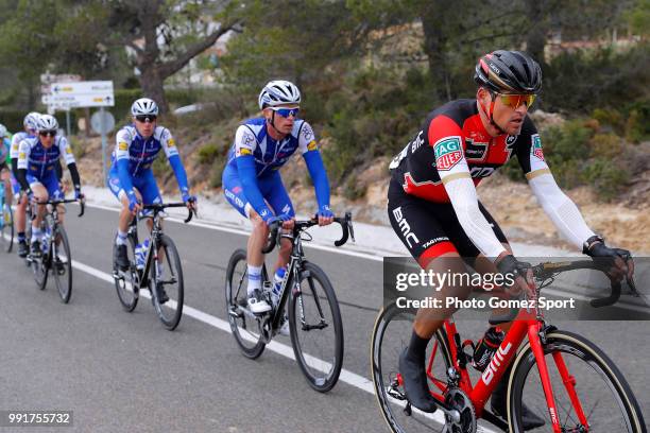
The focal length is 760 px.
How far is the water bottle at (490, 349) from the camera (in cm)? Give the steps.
Edge pixels: (498, 328), (473, 368)
True size ≈ 23.1 cm
Size in the image = √((498 − 473)² + (368 − 328)²) = 47 px
Distance from the camera = focal length × true size / size in the image = 760 × 23.1 / 47 = 373.5 cm
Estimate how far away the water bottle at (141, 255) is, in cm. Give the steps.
Edge pixels: (145, 237), (139, 269)
True size ≈ 32.5 cm
Size in the image = √((145 − 139)² + (269 − 237)²) = 33 px
Distance from the camera = focal length × true size / size in the image = 760 × 32.5 / 33 = 748.5 cm
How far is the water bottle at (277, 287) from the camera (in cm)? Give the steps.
Edge pixels: (283, 267), (275, 307)
True size ≈ 30.7 cm
Size in the image = √((283 − 275)² + (307 − 267)²) = 41 px
Distance from the camera = focal length × true size / size in the image = 760 × 30.7 / 41 = 569.1 cm
